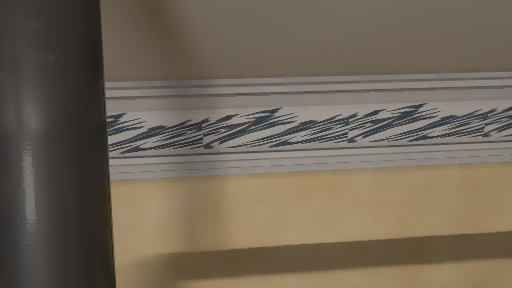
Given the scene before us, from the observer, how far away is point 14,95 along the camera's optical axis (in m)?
0.055

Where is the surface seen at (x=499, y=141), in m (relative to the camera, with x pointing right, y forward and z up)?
(0.707, 0.611, 0.007)

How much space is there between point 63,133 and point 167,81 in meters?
0.411

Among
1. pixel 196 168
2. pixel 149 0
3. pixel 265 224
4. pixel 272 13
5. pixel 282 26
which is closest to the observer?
pixel 149 0

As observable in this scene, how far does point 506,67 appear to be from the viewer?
1.424 feet

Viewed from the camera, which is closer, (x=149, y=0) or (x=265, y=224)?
(x=149, y=0)

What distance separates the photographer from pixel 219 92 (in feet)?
1.501

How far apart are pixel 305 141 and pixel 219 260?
421 mm

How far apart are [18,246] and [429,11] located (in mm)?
340

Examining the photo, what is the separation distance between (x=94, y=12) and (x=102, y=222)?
7.1cm

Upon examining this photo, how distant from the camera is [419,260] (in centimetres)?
63.6

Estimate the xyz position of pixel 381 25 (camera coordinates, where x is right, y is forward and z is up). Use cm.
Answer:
(14.7, 24.6, 13.9)

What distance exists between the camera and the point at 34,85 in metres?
0.057

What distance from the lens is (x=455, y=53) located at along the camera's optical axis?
0.344 m

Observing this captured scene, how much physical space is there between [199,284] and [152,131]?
1.490 ft

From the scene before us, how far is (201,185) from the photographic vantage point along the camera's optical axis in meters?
0.600

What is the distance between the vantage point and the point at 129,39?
0.839ft

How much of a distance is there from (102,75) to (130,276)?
722 millimetres

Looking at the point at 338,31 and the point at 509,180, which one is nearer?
the point at 338,31

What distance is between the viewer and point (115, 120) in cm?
54.0

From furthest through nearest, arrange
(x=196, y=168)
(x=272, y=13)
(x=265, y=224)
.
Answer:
(x=265, y=224), (x=196, y=168), (x=272, y=13)

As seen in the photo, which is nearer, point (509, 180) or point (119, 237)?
point (119, 237)

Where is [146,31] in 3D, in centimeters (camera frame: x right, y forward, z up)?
(-12.5, 23.9, 12.8)
